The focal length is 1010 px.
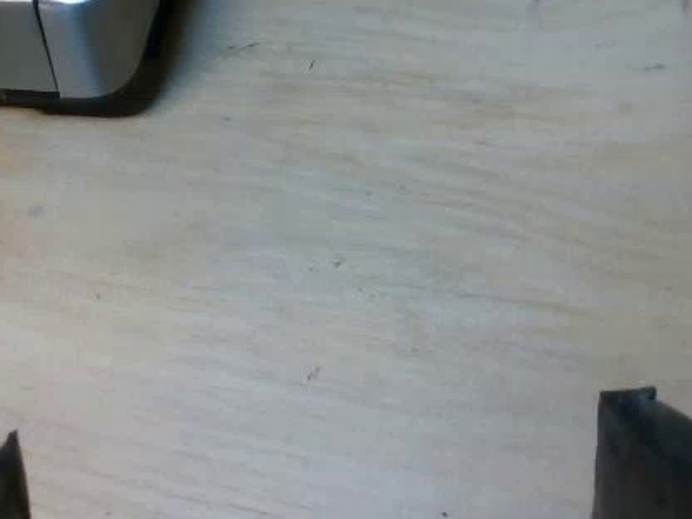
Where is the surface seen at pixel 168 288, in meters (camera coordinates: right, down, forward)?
(-0.057, 0.009, 0.321)

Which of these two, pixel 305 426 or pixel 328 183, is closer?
pixel 305 426

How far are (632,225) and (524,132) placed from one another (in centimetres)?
4.7

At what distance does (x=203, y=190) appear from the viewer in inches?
13.34

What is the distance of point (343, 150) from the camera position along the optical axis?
1.119 ft

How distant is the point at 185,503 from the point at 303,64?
16.1 centimetres

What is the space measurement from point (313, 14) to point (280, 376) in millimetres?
143

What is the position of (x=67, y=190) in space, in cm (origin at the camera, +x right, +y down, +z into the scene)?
(-9.5, -2.4, 34.4)

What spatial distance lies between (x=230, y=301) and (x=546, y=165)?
0.110 meters

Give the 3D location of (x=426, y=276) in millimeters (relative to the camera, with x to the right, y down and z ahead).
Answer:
(25, 5, 315)

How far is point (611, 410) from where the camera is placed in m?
0.107

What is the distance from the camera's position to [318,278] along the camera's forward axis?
0.318m

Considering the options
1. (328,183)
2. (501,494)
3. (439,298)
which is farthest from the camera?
(328,183)

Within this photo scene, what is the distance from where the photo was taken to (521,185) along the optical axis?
0.328 metres

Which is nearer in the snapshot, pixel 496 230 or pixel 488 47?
pixel 496 230

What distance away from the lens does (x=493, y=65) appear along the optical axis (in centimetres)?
35.2

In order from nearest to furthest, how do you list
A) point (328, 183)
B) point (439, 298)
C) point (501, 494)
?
point (501, 494)
point (439, 298)
point (328, 183)

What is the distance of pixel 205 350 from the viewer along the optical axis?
309mm

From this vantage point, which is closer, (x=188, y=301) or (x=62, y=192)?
(x=188, y=301)

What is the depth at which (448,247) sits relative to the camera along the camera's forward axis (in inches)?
12.56

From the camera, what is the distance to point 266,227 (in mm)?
329

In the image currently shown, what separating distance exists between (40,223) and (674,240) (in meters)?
0.203
